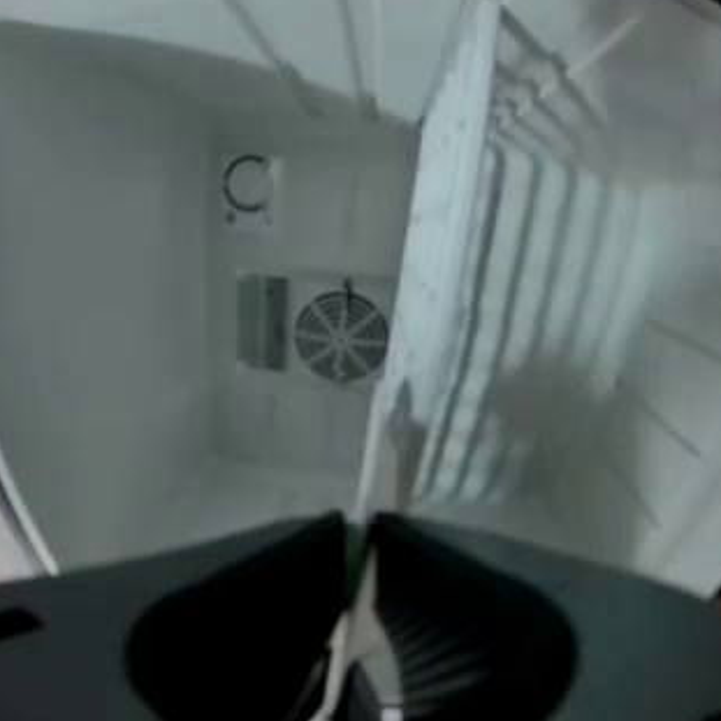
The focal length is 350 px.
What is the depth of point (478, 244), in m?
0.272
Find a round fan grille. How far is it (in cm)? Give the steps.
Position in the image: (341, 337)
Endpoints: (310, 370), (374, 306)
Size in pixels = √((374 − 310)² + (370 − 306)²) = 91 px
Physical size ≈ 7.9 cm
Depth = focal length × physical size / size in pixels = 350 × 7.9 / 91 = 30.4 cm
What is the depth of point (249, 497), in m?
0.325
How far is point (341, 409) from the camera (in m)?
0.328
